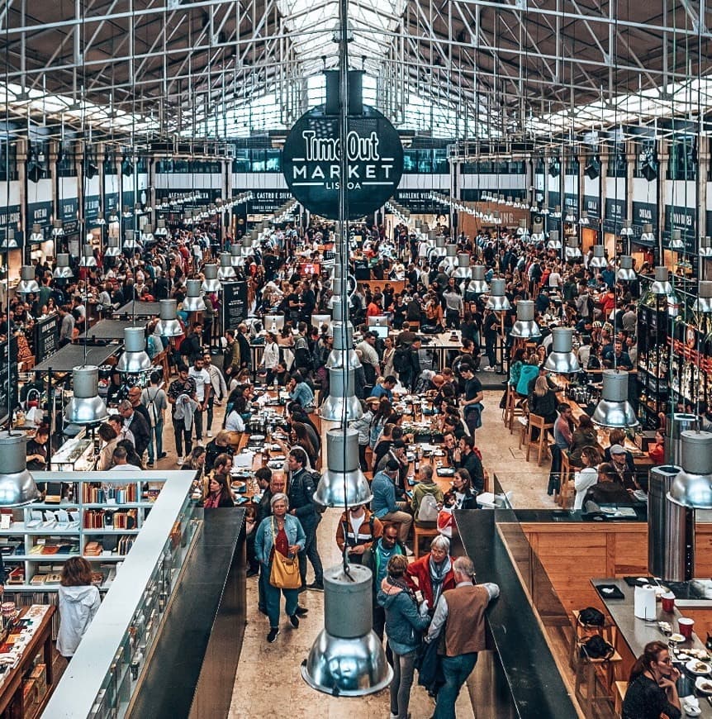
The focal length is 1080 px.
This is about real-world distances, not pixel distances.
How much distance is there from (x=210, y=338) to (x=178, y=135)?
11.8 m

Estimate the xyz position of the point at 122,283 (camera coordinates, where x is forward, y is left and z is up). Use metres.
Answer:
(21.20, 4.58, 1.50)

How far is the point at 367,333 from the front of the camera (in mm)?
14758

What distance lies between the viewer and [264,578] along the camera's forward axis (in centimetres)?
778

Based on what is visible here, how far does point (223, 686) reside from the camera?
6621mm

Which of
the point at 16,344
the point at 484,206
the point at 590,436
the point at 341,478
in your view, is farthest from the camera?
the point at 484,206

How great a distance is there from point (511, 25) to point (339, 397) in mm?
15334

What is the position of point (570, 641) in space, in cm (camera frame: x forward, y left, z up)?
(603, -120, -157)

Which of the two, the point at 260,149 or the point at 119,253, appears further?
the point at 260,149

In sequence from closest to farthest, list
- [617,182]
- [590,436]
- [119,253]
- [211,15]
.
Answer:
1. [590,436]
2. [211,15]
3. [119,253]
4. [617,182]

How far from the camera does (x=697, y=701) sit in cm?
579

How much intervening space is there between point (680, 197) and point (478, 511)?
1570cm

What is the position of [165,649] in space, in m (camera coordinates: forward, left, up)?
(5.95, 1.05, -1.59)

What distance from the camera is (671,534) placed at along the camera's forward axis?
6.44 m

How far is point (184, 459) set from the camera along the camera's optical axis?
1193 centimetres

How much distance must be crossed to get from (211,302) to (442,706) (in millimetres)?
12967

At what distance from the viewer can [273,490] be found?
806 centimetres

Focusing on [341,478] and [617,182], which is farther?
[617,182]

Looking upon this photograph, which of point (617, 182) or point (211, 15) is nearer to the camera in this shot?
point (211, 15)

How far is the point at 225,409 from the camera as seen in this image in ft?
49.7

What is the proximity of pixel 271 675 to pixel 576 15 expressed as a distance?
9.22 m

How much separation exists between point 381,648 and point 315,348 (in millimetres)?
11276

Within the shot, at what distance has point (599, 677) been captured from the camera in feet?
18.4
